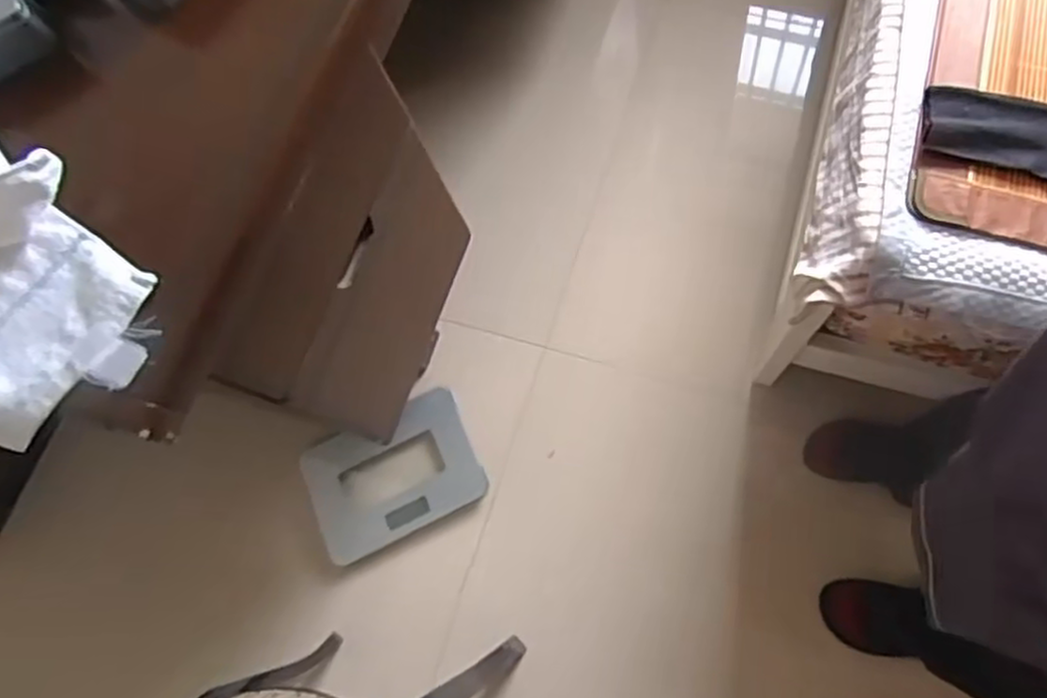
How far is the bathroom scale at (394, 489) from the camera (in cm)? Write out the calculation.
Endpoints: (313, 515), (470, 439)
True size: about 29.2 cm
Size in the image = sqrt((470 - 313)^2 + (515 - 439)^2) = 174 px
Focal length: about 710 px
Depth = focal length * true size / size in the image = 710 * 29.2 / 174 = 119.1 cm
